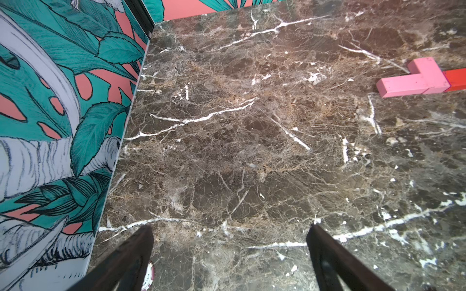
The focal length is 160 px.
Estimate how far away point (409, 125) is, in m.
0.261
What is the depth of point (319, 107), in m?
0.298
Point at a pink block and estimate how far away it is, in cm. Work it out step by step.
Position in the image: (411, 84)
Endpoints: (401, 75), (403, 95)
Apparent span = √((403 − 401)² + (95 − 75)²) = 20 px
Actual span ≈ 3.2 cm
Depth = focal length × actual span ÷ apparent span = 160 × 3.2 ÷ 20 = 25.6 cm
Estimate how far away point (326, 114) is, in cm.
29.1
